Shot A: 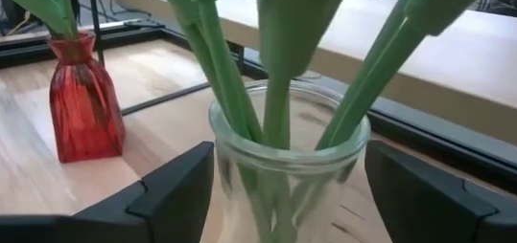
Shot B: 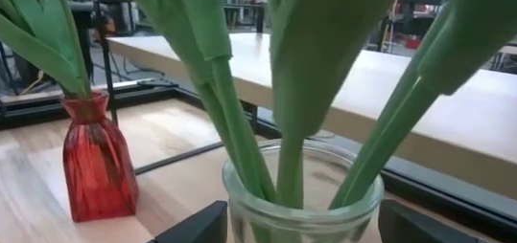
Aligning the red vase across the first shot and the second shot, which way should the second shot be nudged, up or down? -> up
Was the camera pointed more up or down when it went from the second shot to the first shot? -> down
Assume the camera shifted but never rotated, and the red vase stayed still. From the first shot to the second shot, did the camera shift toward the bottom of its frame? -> no
